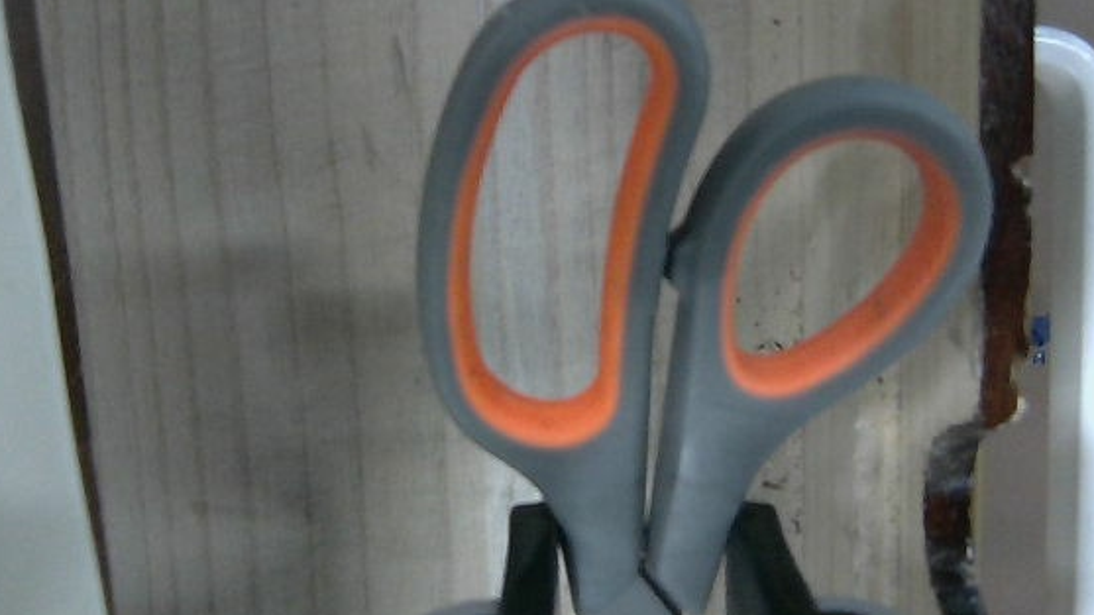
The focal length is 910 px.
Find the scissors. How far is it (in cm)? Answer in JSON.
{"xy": [641, 566], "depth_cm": 14.7}
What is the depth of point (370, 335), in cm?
21.6
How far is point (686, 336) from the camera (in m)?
0.135
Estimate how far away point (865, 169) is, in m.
0.196
